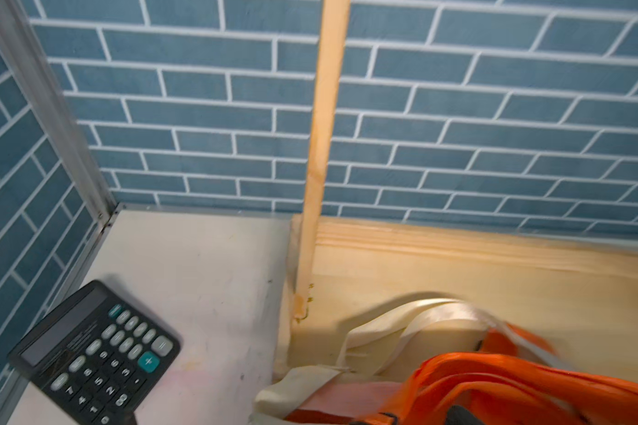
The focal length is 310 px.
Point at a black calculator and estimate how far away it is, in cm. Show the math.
Pixel: (96, 353)
Endpoints: (49, 313), (145, 395)
Size in pixels = √((145 - 49)² + (395 - 313)²) = 126 px
True size ≈ 15.0 cm
Distance from the camera = focal length × true size / size in pixels = 310 × 15.0 / 126 = 36.9 cm
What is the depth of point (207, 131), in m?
0.464
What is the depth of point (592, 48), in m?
0.362
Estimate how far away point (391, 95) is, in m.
0.408
